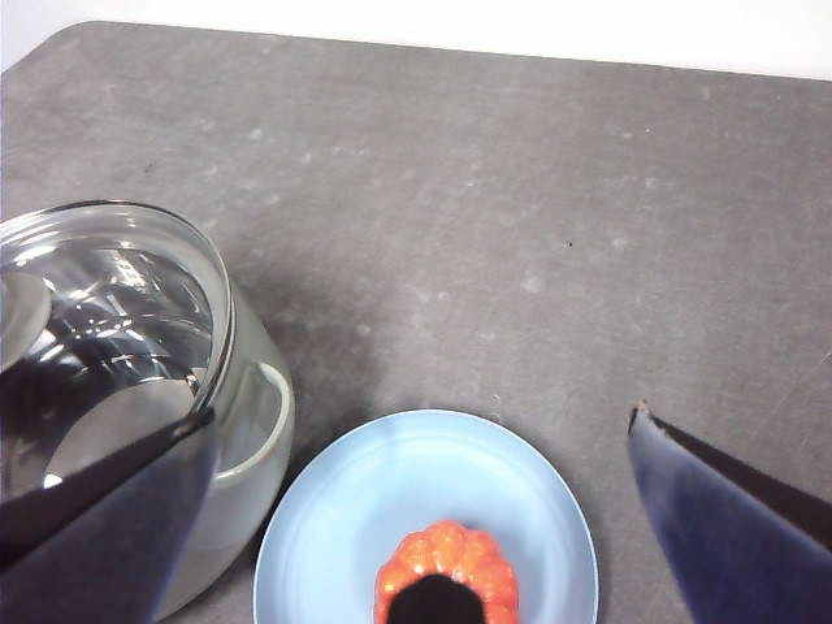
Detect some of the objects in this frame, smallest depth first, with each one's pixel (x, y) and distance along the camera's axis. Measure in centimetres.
orange pumpkin: [472, 559], 31.0 cm
light blue plate: [323, 550], 37.4 cm

